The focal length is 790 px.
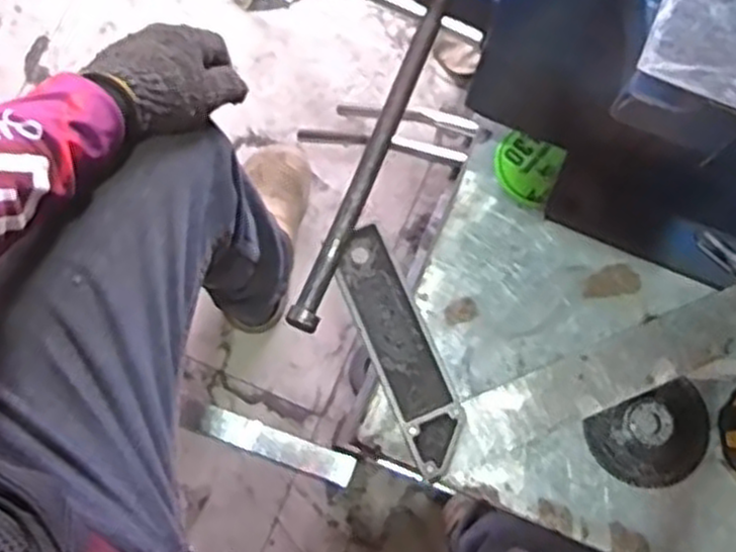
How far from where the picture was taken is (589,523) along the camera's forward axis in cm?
55.0

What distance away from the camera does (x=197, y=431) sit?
1059 mm

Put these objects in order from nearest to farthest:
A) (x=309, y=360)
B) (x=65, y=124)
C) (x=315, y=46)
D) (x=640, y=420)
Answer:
1. (x=65, y=124)
2. (x=640, y=420)
3. (x=309, y=360)
4. (x=315, y=46)

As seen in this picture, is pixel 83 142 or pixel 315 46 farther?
pixel 315 46

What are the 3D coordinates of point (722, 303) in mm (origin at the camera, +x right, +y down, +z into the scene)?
(256, 20, 580)

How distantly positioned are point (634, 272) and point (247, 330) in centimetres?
60.7

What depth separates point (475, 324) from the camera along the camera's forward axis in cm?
57.4

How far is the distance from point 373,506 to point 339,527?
0.053 meters

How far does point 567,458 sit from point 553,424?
1.01 inches

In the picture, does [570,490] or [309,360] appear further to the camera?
[309,360]

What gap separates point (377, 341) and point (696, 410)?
229 mm

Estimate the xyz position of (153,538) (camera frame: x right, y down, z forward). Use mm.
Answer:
(-147, 179, 533)

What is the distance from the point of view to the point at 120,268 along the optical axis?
58.1 centimetres

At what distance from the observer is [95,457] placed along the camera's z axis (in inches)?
21.51

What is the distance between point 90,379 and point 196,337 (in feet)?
1.748

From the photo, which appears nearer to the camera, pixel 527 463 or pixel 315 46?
pixel 527 463

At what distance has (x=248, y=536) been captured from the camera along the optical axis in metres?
1.036

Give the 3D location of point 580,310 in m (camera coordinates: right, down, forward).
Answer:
(0.154, 0.025, 0.578)

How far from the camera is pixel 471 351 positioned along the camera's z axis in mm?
569

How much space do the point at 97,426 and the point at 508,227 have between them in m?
0.330

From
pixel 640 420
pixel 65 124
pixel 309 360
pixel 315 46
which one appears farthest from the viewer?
pixel 315 46

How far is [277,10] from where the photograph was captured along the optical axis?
3.935 ft

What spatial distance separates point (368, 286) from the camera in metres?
0.563
